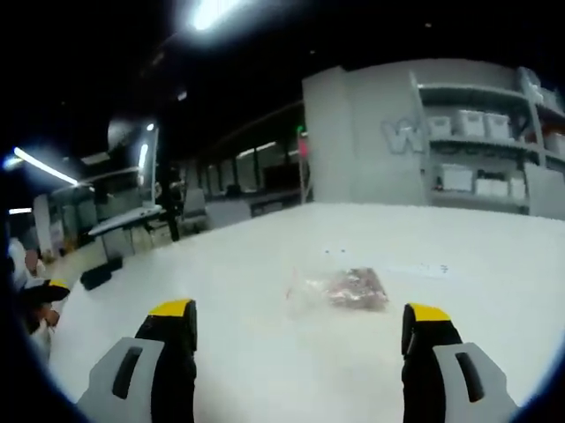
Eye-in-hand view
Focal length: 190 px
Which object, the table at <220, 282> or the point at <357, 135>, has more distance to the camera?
The point at <357, 135>.

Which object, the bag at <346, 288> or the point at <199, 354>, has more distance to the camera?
The bag at <346, 288>.

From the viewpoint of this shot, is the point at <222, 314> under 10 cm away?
No.

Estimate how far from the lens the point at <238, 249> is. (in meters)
0.447 m.

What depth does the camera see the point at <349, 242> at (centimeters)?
42.3 cm.

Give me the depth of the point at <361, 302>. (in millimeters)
201 mm.

